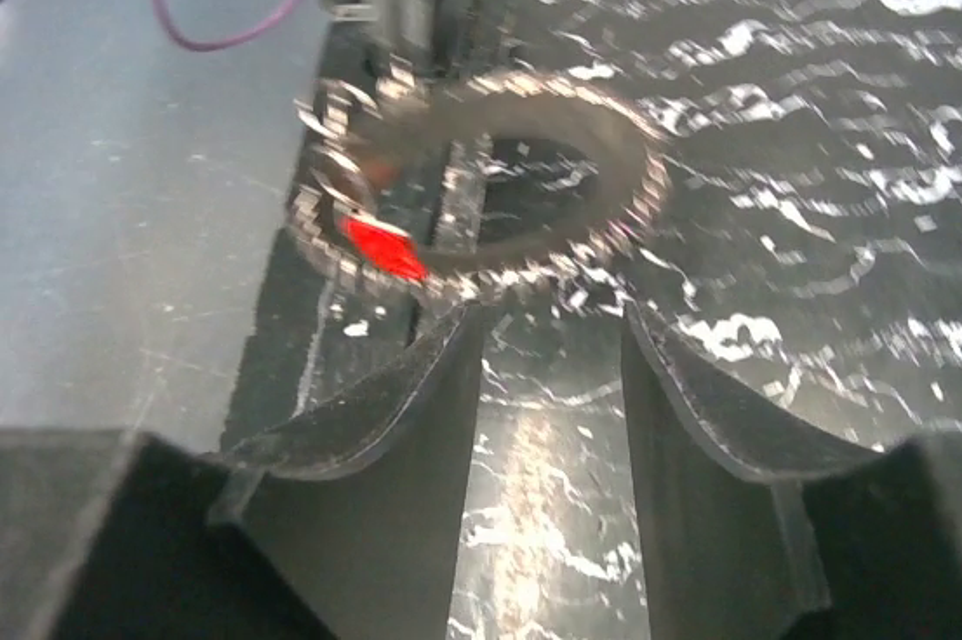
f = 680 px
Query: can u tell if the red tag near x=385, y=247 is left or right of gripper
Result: Left.
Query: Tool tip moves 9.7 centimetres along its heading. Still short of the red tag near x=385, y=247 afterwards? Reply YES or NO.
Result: NO.
